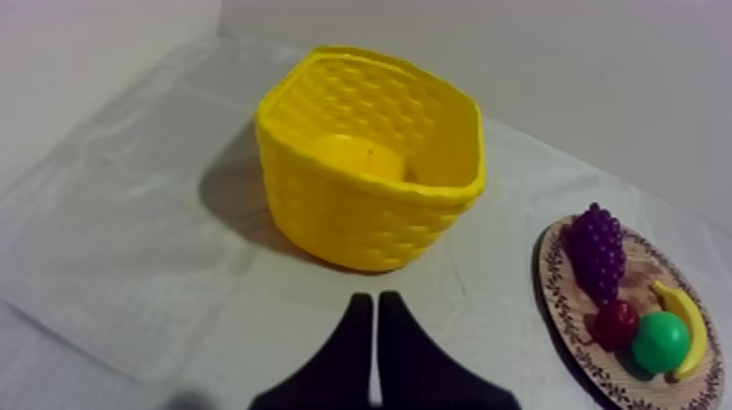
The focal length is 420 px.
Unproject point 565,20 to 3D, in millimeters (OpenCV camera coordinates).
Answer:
(310, -292, 553)

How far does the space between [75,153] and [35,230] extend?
12.2 centimetres

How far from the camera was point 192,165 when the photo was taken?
1.415ft

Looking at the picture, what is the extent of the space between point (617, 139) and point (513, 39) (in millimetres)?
255

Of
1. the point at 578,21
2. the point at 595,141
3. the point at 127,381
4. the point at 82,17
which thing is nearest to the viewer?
the point at 127,381

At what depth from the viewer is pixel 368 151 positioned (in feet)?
1.67

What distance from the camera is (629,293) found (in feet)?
1.37

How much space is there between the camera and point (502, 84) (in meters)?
0.64

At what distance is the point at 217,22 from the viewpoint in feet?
2.23

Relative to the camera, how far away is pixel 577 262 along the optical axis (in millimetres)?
435

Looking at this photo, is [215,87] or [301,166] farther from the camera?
[215,87]

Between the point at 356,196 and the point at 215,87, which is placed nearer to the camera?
the point at 356,196

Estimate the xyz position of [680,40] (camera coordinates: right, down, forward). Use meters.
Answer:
(0.514, -0.274, 0.506)

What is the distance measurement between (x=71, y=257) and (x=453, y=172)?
0.37m

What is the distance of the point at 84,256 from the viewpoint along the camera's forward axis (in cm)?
31.2

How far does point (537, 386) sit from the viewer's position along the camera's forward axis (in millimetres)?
314

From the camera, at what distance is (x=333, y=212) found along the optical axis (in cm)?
31.9

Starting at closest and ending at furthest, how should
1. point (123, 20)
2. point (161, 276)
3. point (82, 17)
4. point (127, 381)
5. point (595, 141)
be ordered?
point (127, 381) → point (161, 276) → point (82, 17) → point (123, 20) → point (595, 141)

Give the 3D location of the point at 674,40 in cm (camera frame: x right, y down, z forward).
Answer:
(50.3, -27.3, 50.9)

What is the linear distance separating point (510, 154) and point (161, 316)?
1.679ft

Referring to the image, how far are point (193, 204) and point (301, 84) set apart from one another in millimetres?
162

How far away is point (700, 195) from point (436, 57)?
592 millimetres

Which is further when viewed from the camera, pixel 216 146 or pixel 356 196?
pixel 216 146
